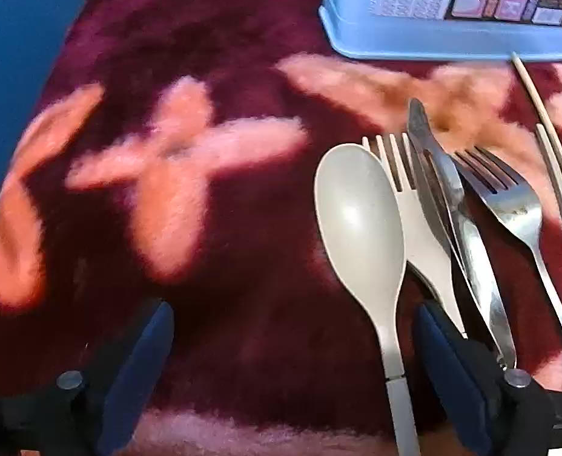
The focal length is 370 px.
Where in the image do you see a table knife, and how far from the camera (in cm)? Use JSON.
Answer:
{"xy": [443, 197], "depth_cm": 12.6}

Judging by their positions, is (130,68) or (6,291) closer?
(6,291)

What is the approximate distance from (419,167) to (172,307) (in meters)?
0.102

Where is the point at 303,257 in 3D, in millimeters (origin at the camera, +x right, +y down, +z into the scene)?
(8, 10, 127)

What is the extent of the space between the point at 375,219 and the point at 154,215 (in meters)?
0.082

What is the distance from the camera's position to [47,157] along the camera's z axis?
16.2 cm

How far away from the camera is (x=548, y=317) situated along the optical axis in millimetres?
108

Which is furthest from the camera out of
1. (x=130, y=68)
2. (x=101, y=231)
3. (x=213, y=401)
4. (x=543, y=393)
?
(x=130, y=68)

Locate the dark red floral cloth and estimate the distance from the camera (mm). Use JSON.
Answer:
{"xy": [189, 58], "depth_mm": 191}

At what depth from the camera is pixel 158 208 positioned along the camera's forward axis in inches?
5.50

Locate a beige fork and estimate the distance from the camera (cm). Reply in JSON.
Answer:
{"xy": [410, 197], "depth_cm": 12.7}

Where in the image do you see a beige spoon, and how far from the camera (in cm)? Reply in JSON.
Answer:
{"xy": [373, 263], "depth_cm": 11.6}

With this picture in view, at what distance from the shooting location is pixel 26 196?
0.149 metres

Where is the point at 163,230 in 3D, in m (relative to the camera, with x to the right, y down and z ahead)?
(-0.044, 0.001, 0.134)

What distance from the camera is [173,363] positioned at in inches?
4.42

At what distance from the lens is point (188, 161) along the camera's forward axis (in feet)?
0.495

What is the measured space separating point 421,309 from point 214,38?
0.612 ft

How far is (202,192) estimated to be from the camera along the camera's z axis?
0.467 ft

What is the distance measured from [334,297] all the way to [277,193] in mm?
46

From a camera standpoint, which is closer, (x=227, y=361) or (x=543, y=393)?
(x=543, y=393)

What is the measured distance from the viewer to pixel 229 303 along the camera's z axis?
0.121 metres
